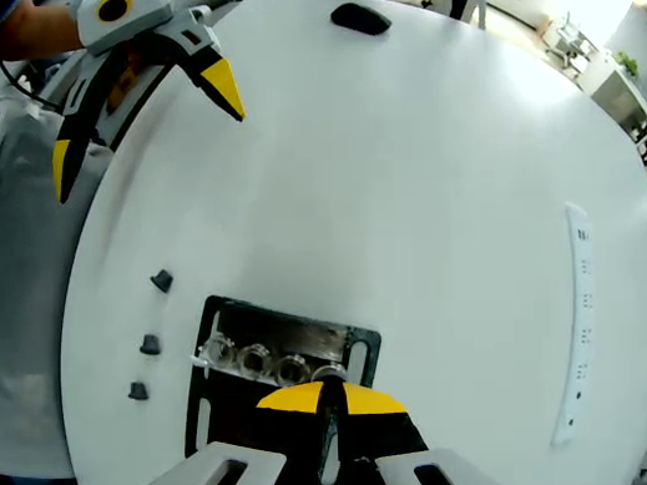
Q: How far does the camera sit from the point at (423, 407) in centimetres? A rough figure will do. Digits only.
A: 17
Q: Depth check: which is nearer the camera, the point at (317, 403) or the point at (461, 364)?
A: point at (317, 403)
Q: How far away does the point at (524, 182) sit from the point where this was shot in centimetres? A rough figure will do. Digits only.
A: 24
Q: camera to the point at (227, 141) distance pls
[centimetres] A rough figure will do. Digits only.
A: 24
